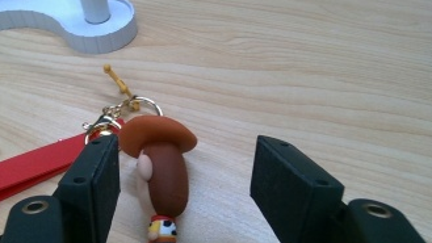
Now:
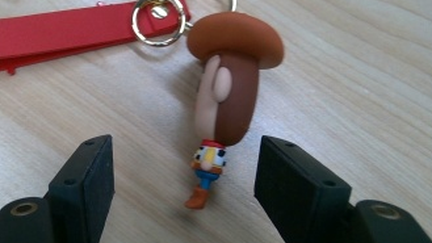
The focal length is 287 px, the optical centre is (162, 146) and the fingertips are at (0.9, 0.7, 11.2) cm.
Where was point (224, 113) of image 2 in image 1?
[155, 188]
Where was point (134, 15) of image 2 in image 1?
[86, 140]
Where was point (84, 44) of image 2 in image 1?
[53, 168]
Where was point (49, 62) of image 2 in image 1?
[24, 191]
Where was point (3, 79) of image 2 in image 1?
out of view
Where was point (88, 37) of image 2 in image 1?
[55, 162]
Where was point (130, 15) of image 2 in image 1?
[83, 141]
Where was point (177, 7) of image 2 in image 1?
[118, 127]
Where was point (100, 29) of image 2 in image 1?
[61, 156]
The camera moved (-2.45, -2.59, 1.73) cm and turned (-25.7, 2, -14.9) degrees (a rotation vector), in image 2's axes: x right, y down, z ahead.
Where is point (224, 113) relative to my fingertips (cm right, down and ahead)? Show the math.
Same point in image 1: (155, 188)
Lens distortion: small
Without the rotation = (155, 188) rotated by (25.7, -2, 14.9) degrees = (151, 53)
Disparity in x = 151 - 224 = -73 px
Pixels from centre = 151 - 162 = -11 px
Depth = (focal length * move right - pixels from centre * move ahead) / disparity = (287 * (-2.45) - (-11) * 1.73) / (-73) = (-703.15 - (-19.03)) / (-73) = -684.12 / (-73) = 9.4 cm
Right of the camera = (x - centre x) * depth / focal length = (224 - 162) * 9.4 / 287 = 2.0 cm
Down from the camera = (y - centre y) * depth / focal length = (113 - 146) * 9.4 / 287 = -1.1 cm
From the fingertips = (right, down, depth) - fingertips = (2.0, -1.1, 9.4) - (0.9, 0.7, 11.2) = (1.1, -1.8, -1.8) cm
Would the fingertips close on that exact spot? no
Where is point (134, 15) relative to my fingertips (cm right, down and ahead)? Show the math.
Same point in image 1: (86, 140)
Lens distortion: small
Without the rotation = (86, 140) rotated by (25.7, -2, 14.9) degrees = (87, -24)
Disparity in x = 87 - 134 = -47 px
Pixels from centre = 87 - 162 = -75 px
Depth = (focal length * move right - pixels from centre * move ahead) / disparity = (287 * (-2.45) - (-75) * 1.73) / (-47) = (-703.15 - (-129.75)) / (-47) = -573.4 / (-47) = 12.2 cm
Right of the camera = (x - centre x) * depth / focal length = (134 - 162) * 12.2 / 287 = -1.2 cm
Down from the camera = (y - centre y) * depth / focal length = (15 - 146) * 12.2 / 287 = -5.6 cm
From the fingertips = (right, down, depth) - fingertips = (-1.2, -5.6, 12.2) - (0.9, 0.7, 11.2) = (-2.1, -6.3, 1.0) cm
Would the fingertips close on that exact spot? no
